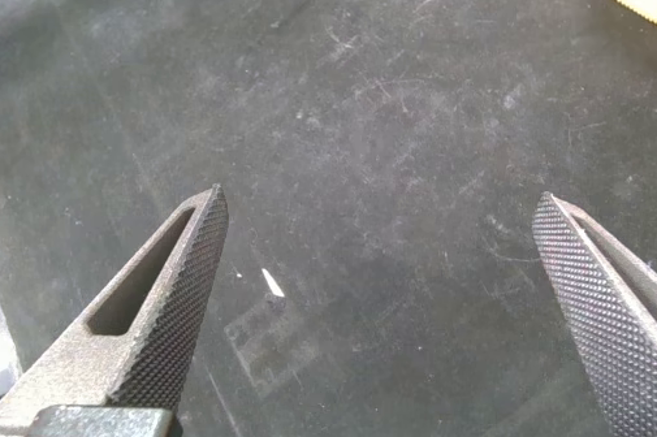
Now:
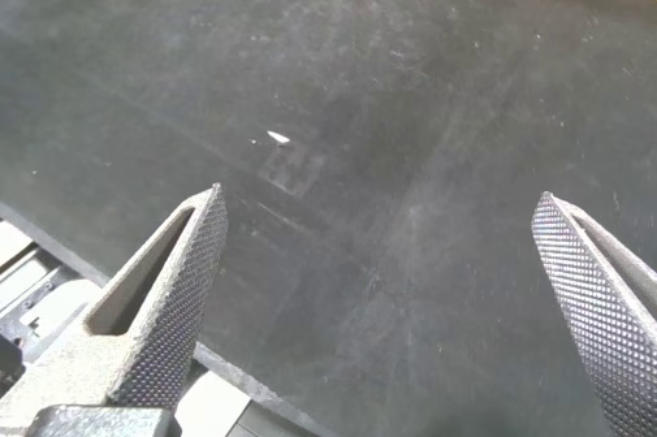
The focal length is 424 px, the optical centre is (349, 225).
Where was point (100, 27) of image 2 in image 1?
[141, 36]
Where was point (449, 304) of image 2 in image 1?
out of view
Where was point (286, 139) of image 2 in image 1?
[280, 293]
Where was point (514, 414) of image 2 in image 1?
out of view
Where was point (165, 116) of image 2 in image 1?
[157, 186]
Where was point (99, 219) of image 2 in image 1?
[40, 290]
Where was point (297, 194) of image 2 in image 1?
[259, 388]
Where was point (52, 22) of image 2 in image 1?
[100, 13]
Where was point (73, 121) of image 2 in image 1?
[68, 148]
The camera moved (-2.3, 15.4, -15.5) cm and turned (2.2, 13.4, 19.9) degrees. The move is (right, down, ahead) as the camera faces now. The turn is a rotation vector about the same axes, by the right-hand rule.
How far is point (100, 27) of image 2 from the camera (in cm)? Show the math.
Same point in image 1: (141, 36)
Lens distortion: small
Without the rotation = (141, 36) rotated by (-2.2, -13.4, -19.9) degrees = (-57, 137)
Disparity in x = -57 − 100 = -157 px
Pixels from centre = -57 − 349 = -406 px
Depth = (focal length × move right − pixels from centre × move ahead) ÷ disparity = (424 × (-2.3) − (-406) × (-15.5)) ÷ (-157) = (-975.2 − 6293) ÷ (-157) = -7268.2 ÷ (-157) = 46.3 cm
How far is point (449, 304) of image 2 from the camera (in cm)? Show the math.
Same point in image 1: out of view, so can't triangulate
Estimated depth ≈ 33.9 cm
